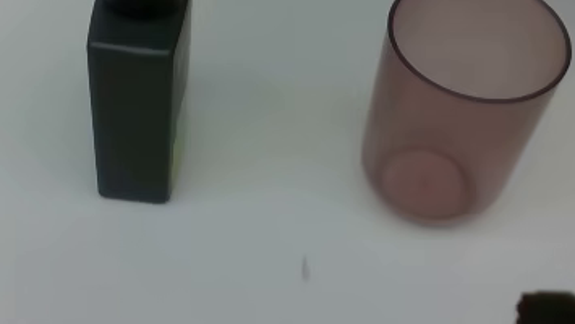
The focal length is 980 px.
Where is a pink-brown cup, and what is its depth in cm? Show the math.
Location: (477, 52)
Edges: (381, 56), (529, 137)
Apparent span = √((529 − 381)² + (137 − 56)²) = 169 px
Actual span ≈ 6.4 cm
Distance from the camera = focal length × actual span / apparent span = 980 × 6.4 / 169 = 37.1 cm
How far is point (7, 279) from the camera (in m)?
0.416
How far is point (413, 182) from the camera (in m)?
0.412
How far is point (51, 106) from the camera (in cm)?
47.7
